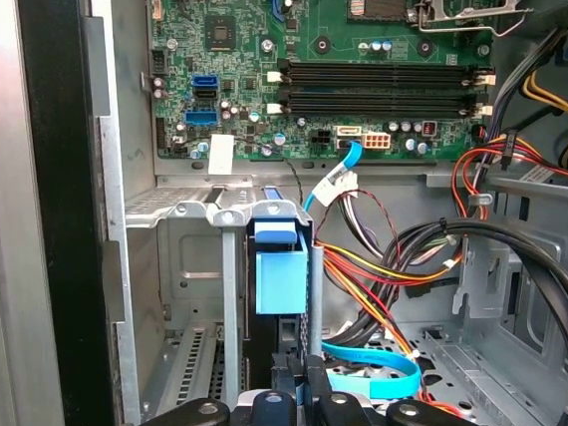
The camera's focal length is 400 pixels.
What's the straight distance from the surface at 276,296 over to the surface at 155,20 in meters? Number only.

0.211

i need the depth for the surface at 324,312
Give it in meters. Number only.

0.331

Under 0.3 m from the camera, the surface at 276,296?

Yes

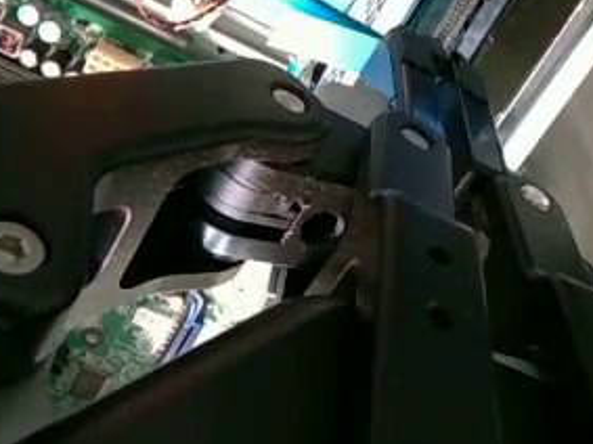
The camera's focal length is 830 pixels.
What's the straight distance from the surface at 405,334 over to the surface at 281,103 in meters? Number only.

0.045

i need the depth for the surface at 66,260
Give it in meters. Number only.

0.076

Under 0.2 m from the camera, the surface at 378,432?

Yes

